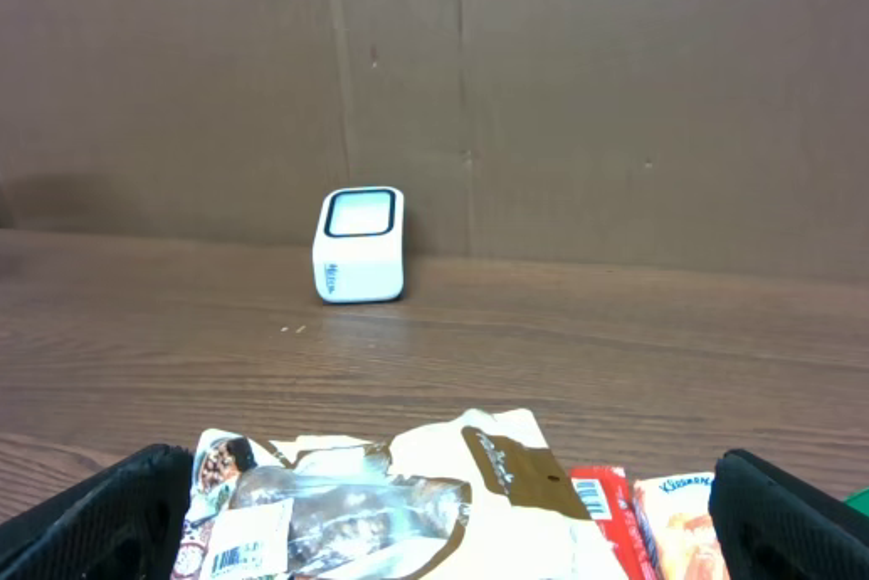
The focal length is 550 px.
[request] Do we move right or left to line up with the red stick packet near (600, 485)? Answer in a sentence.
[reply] To center on the red stick packet near (600, 485), the arm must translate right.
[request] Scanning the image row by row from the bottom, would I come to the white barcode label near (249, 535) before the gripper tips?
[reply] Yes.
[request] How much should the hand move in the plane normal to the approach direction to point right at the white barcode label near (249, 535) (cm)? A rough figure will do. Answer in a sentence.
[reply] The gripper should go 10 cm to the left and 15 cm down.
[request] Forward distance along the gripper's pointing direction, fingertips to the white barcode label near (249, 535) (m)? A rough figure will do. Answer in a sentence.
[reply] The gripper's remaining advance to be level with the white barcode label near (249, 535) is 0.11 m.
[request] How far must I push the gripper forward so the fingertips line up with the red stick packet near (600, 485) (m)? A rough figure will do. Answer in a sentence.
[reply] Along where the gripper points, the separation between its tips and the red stick packet near (600, 485) is 0.17 m.
